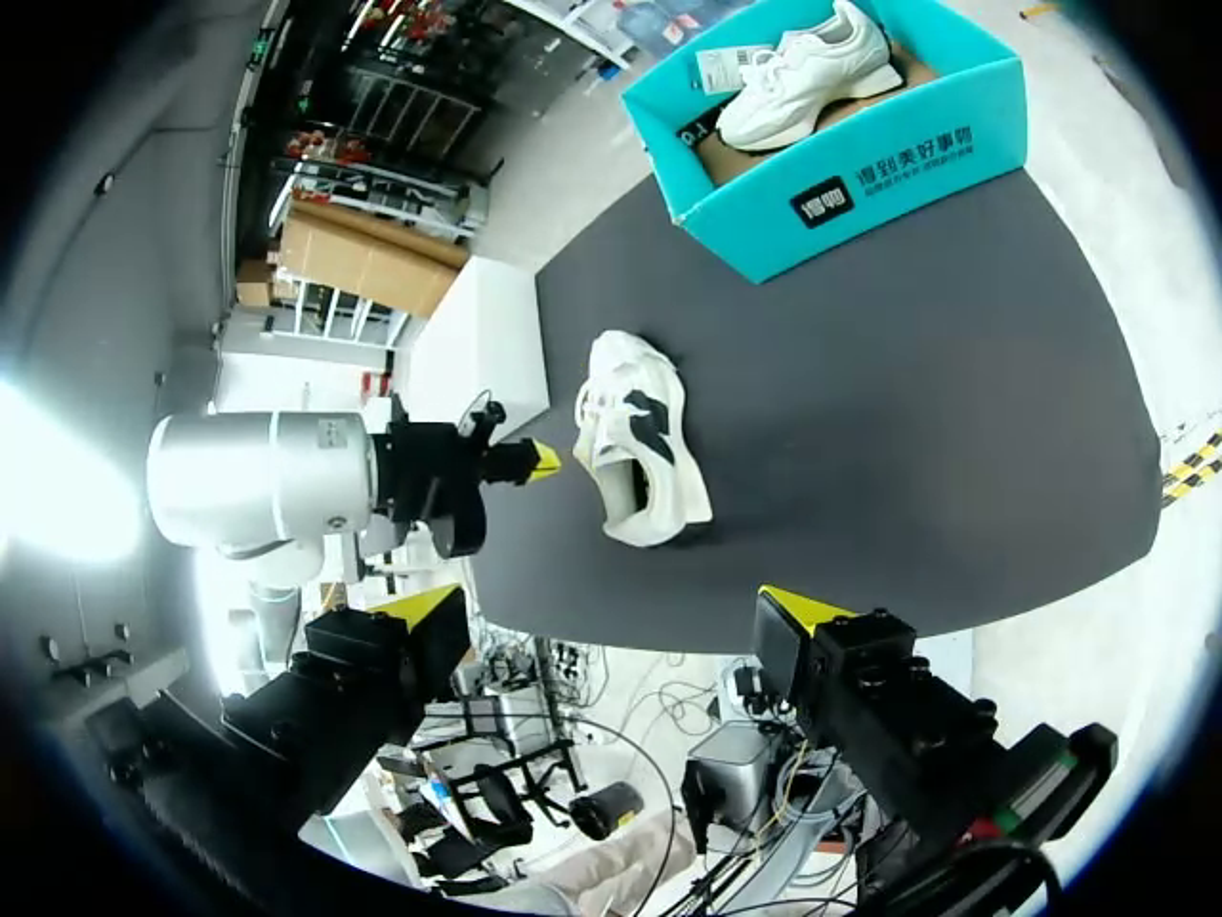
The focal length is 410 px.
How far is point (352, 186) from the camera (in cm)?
219.7
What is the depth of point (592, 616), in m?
0.596
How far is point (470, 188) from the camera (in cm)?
290.8
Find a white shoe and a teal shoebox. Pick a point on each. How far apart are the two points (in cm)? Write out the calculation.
White shoe: pixel (631, 447), depth ~ 43.2 cm
Teal shoebox: pixel (753, 237), depth ~ 33.8 cm
Difference in the image plane ~ 23.6 cm
Depth difference = 43.2 - 33.8 = 9.4 cm
Total distance = sqrt(difference in the image plane**2 + depth difference**2) = sqrt(23.6**2 + 9.4**2) = 25.4 cm
